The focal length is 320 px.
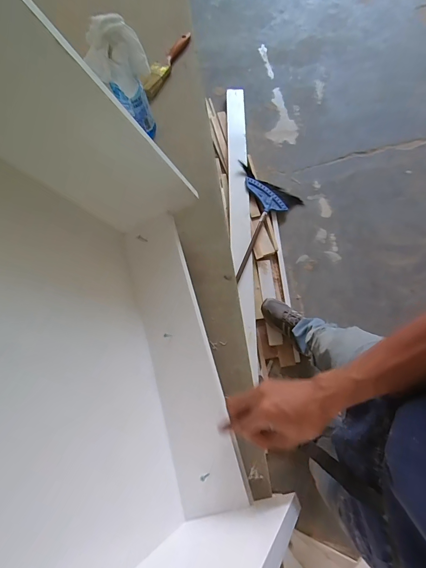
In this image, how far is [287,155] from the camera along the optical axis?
1.597 m

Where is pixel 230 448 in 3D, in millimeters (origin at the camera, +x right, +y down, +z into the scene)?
(26, 243, 470)

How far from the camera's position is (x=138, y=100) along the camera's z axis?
633mm

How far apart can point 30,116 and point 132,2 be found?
82.8cm

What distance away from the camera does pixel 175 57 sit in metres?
0.791

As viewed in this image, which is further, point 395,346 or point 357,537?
point 357,537

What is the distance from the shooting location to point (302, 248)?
141.2 centimetres

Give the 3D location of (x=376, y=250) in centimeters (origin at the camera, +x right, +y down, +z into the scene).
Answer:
(70.9, -14.5, 139.0)

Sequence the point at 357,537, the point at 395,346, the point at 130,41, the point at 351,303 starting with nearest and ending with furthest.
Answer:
1. the point at 395,346
2. the point at 357,537
3. the point at 130,41
4. the point at 351,303

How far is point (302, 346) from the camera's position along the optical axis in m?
1.111

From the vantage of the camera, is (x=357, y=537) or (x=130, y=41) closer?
(x=357, y=537)

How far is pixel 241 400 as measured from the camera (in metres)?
0.420

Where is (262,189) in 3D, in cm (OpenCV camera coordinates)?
(23.2, -43.9, 148.1)

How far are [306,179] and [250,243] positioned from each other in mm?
471

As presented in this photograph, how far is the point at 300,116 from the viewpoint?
168.3 cm

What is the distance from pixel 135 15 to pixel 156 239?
794 millimetres

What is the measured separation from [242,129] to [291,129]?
0.263m

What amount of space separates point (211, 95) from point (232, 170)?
513 millimetres

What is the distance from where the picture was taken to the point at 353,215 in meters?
1.444

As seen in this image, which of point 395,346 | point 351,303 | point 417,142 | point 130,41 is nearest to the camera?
point 395,346

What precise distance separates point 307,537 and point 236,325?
950 mm

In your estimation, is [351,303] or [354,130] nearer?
[351,303]

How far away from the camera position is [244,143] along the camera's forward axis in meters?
1.598
